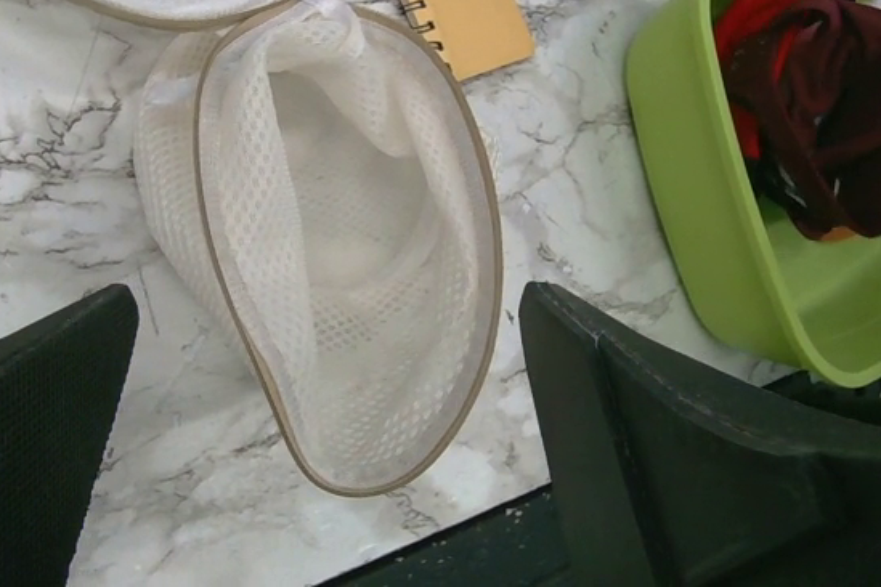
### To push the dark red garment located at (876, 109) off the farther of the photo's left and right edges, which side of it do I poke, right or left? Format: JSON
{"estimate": "right"}

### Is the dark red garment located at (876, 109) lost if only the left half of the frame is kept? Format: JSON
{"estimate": "yes"}

